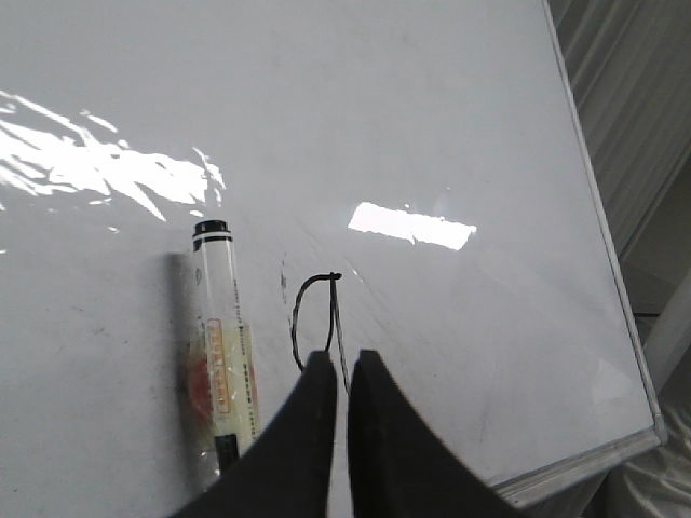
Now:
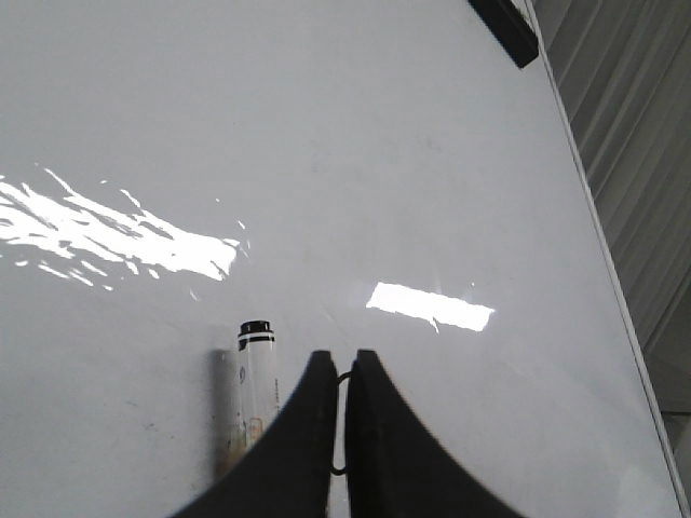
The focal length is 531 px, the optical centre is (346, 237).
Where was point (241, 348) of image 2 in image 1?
[195, 248]
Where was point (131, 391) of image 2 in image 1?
[77, 296]
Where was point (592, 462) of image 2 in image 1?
[564, 359]
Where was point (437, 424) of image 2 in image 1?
[409, 326]
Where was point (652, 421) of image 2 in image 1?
[625, 321]
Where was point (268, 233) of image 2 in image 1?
[223, 134]
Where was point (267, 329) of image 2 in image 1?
[223, 229]
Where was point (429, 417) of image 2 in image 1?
[401, 319]
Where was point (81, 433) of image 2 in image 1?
[25, 338]
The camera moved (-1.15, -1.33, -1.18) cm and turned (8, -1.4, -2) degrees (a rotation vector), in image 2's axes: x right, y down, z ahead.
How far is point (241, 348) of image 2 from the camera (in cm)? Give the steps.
Same point in image 1: (195, 248)
Lens distortion: small
Corrected for the turn = (195, 248) rotated by (-8, 1.4, 2) degrees = (206, 317)
Parallax in x = 206 − 241 = -35 px
Pixels from centre = 206 − 346 = -140 px
Depth = (focal length × move right − pixels from centre × move ahead) / parallax = (531 × (-1.15) − (-140) × (-1.18)) / (-35) = (-610.65 − 165.2) / (-35) = -775.85 / (-35) = 22.2 cm
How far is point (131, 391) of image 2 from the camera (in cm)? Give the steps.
Same point in image 1: (77, 296)
Lens distortion: small
Corrected for the turn = (77, 296) rotated by (-8, 1.4, 2) degrees = (84, 362)
Parallax in x = 84 − 131 = -47 px
Pixels from centre = 84 − 346 = -262 px
Depth = (focal length × move right − pixels from centre × move ahead) / parallax = (531 × (-1.15) − (-262) × (-1.18)) / (-47) = (-610.65 − 309.16) / (-47) = -919.81 / (-47) = 19.6 cm
